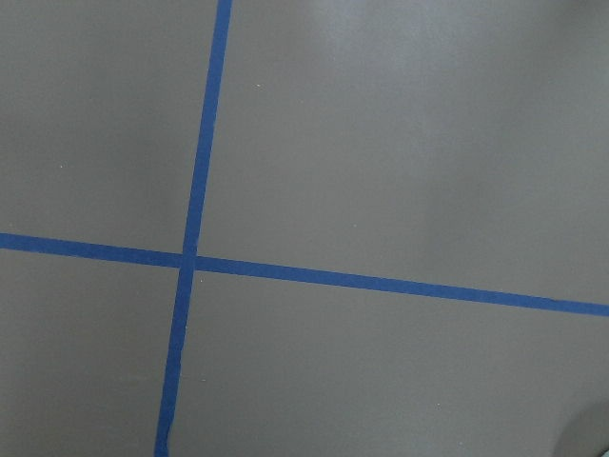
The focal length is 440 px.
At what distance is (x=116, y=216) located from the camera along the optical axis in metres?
0.303

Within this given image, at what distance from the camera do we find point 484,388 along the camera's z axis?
35.9cm

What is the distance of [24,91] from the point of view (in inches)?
11.58

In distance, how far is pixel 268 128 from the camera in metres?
0.330

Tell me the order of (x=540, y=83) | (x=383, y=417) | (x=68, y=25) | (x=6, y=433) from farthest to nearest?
(x=540, y=83) → (x=383, y=417) → (x=68, y=25) → (x=6, y=433)

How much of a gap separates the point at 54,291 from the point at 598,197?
444 millimetres

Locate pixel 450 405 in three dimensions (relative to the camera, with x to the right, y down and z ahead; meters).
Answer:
(0.116, 0.139, 0.352)

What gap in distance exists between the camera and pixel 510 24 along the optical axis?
38.0cm

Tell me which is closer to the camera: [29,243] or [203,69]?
[29,243]

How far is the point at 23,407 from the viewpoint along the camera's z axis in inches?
11.23

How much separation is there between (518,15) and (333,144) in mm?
207

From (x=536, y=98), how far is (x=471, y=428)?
283 mm

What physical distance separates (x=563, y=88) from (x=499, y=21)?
0.272ft

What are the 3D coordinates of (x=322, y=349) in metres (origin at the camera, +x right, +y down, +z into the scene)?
(0.013, 0.089, 0.331)

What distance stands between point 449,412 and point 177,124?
30.4 centimetres

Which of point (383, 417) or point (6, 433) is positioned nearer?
point (6, 433)

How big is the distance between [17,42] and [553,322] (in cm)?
46.1

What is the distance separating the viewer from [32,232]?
291 millimetres

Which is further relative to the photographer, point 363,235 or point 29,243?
point 363,235

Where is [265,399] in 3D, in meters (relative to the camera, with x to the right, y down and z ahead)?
(-0.028, 0.122, 0.320)

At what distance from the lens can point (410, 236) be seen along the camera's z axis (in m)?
0.351

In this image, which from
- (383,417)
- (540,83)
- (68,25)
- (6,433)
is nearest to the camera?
(6,433)

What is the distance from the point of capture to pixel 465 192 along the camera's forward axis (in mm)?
363
